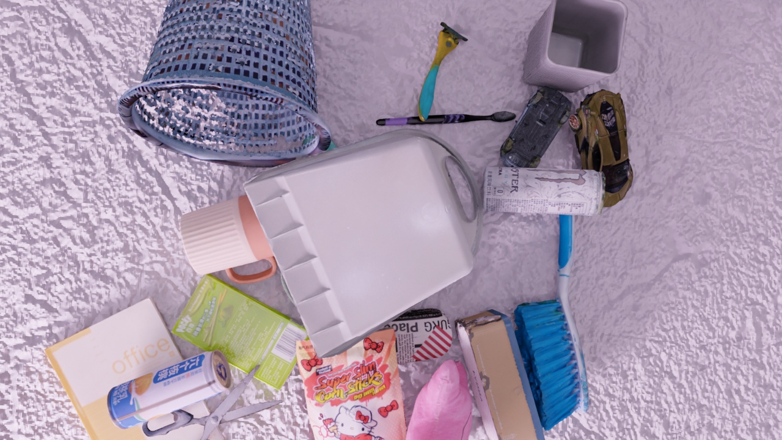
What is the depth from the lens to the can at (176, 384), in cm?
67.3
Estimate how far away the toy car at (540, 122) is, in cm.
74.4
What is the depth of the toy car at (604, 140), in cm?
73.4
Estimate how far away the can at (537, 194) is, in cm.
71.4
